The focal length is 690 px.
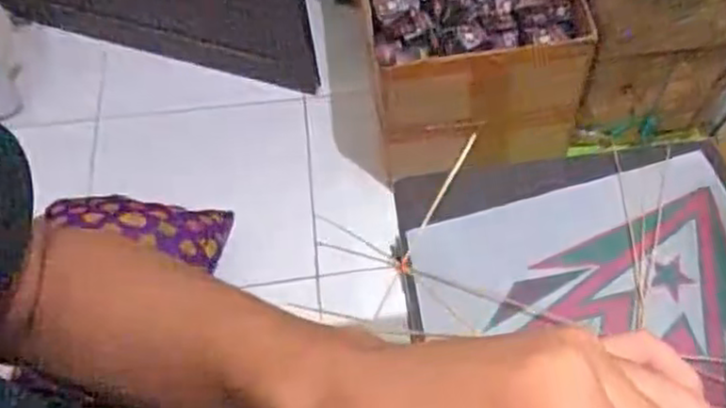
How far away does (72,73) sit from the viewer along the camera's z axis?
6.300 ft

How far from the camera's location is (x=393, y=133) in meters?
1.619

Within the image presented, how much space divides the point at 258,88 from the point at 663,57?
1.005 metres

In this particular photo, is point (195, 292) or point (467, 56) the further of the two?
point (467, 56)

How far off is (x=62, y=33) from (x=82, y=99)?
8.50 inches

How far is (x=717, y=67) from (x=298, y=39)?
1051 mm

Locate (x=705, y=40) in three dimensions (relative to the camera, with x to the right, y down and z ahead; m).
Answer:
(0.696, -0.331, 1.296)

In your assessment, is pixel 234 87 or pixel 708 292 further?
pixel 234 87

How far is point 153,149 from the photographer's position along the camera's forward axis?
188.4 cm

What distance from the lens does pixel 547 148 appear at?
59.08 inches

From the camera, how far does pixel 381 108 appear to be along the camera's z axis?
1555 mm

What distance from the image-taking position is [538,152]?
1.504 meters

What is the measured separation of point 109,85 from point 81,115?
11.1 cm

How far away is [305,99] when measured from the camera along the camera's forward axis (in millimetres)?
1807

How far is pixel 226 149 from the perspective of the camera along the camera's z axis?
6.145 feet

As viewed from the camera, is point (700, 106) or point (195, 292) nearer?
point (195, 292)

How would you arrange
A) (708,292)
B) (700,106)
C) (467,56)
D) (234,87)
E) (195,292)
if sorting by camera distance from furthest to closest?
(234,87)
(700,106)
(467,56)
(708,292)
(195,292)

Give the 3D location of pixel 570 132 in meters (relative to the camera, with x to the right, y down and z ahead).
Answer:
(0.456, -0.157, 1.447)

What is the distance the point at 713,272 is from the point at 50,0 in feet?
5.882

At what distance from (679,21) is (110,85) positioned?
1.421 m

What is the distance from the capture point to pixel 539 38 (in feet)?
4.237

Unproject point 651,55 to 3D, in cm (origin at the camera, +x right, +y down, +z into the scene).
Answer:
(59.8, -30.9, 134.1)

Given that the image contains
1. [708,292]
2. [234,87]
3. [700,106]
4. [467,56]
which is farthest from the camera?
[234,87]
